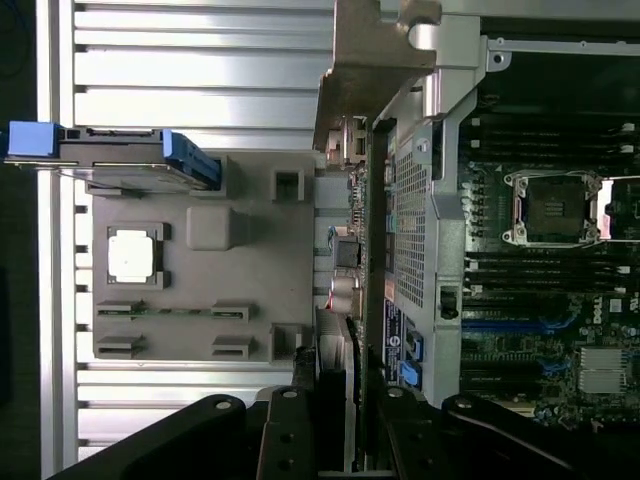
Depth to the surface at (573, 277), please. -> Around 383 millimetres
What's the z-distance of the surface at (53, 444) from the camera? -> Around 399 millimetres
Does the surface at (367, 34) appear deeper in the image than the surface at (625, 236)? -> No
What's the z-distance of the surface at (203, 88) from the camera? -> Around 393 millimetres
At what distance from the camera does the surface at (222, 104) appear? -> Around 393 millimetres
